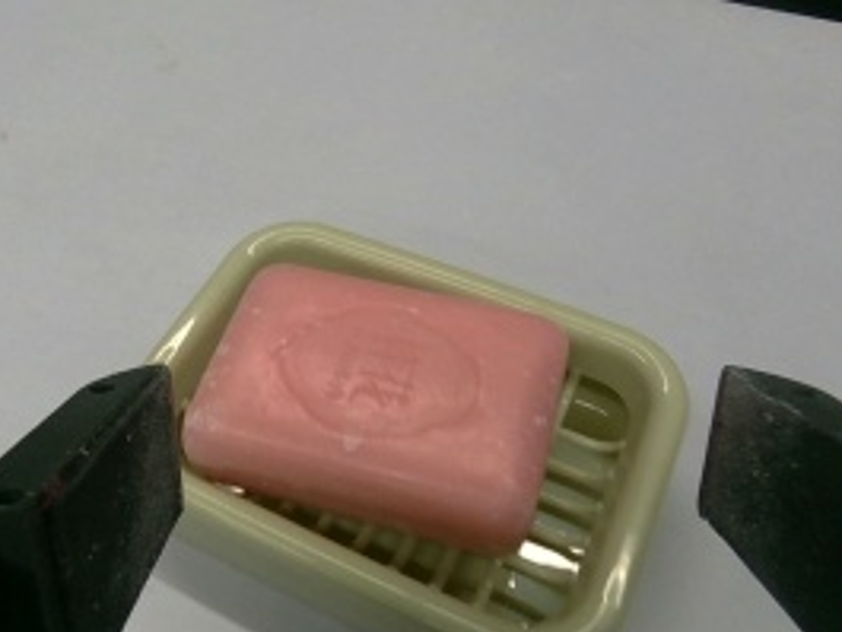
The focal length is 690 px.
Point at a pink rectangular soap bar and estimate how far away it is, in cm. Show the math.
Pixel: (379, 395)
Endpoints: (212, 358), (547, 445)
Apparent span = sqrt((547 - 212)^2 + (445 - 358)^2) = 346 px
True span ≈ 7.5 cm
Distance from the camera = focal length * true span / apparent span = 690 * 7.5 / 346 = 15.0 cm
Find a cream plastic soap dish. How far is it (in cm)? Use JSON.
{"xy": [624, 585], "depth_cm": 13.6}
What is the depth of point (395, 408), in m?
0.144
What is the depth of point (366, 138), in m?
0.252
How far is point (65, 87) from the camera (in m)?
0.277
